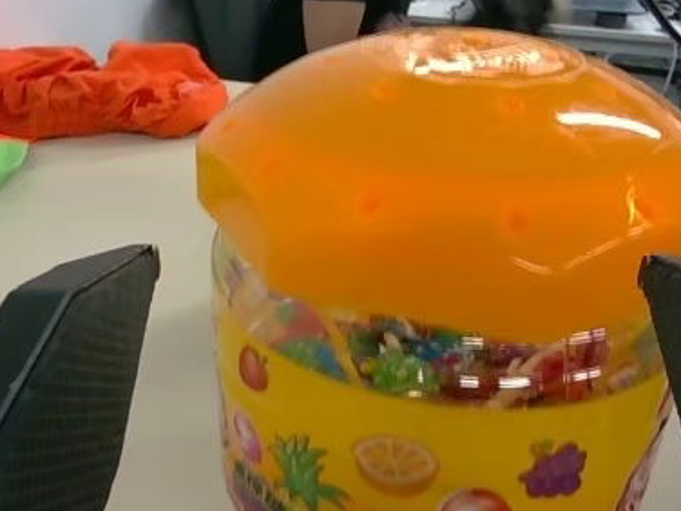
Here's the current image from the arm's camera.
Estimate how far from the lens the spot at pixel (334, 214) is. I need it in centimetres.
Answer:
Close to 13.8 cm.
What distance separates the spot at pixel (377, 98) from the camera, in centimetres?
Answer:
15.2 cm from the camera.
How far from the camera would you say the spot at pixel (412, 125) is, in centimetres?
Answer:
About 14.3 cm.
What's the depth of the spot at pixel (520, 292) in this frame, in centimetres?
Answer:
Estimated at 12.9 cm.
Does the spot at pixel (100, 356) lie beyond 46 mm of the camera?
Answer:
yes
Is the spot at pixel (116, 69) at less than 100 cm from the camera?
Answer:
yes
